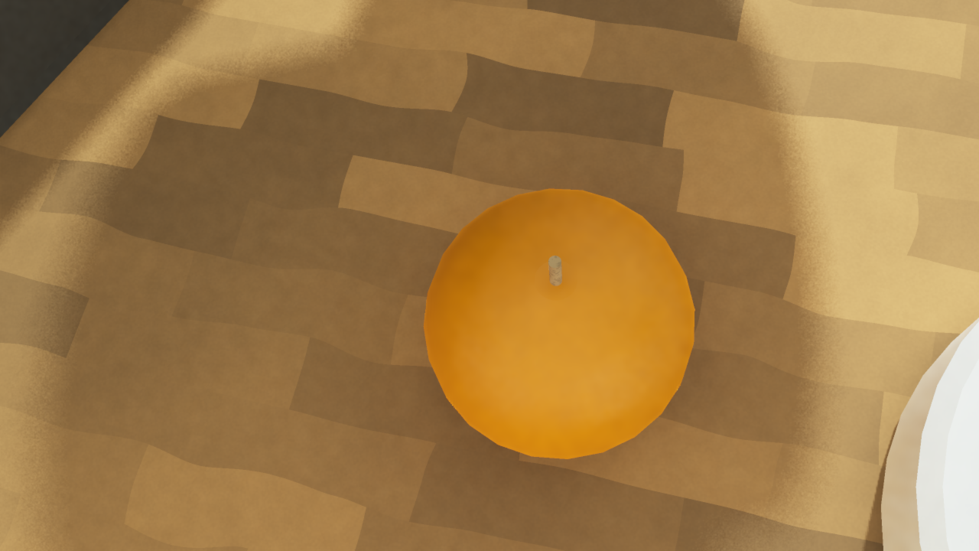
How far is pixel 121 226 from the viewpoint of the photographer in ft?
0.943

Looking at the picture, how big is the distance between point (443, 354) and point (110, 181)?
4.87 inches

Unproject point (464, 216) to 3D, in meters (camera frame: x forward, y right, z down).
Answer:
(0.280, -0.007, -0.016)

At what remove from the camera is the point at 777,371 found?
0.259 m

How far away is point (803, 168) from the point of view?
0.911ft

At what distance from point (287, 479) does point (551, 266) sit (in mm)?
97

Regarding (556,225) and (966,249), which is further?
(966,249)

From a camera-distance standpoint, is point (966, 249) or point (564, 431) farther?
point (966, 249)

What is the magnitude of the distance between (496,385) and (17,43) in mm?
164

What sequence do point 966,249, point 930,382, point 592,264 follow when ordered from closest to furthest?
1. point 592,264
2. point 930,382
3. point 966,249

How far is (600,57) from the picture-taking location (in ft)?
0.965

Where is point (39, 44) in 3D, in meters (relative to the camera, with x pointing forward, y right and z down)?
(0.288, -0.122, -0.063)

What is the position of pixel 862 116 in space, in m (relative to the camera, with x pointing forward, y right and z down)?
(0.282, 0.099, -0.042)

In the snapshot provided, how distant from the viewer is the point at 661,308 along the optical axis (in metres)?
0.217

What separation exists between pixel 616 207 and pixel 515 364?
0.140 ft

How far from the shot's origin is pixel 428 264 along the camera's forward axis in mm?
276

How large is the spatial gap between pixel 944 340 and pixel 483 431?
0.383 ft

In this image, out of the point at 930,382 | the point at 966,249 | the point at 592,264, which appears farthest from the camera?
the point at 966,249

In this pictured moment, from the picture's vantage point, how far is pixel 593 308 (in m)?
0.212

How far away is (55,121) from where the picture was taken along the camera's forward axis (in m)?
0.301

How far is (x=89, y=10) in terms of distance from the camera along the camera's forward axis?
29.8cm

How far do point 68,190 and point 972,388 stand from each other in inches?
9.13

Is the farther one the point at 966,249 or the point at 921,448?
the point at 966,249
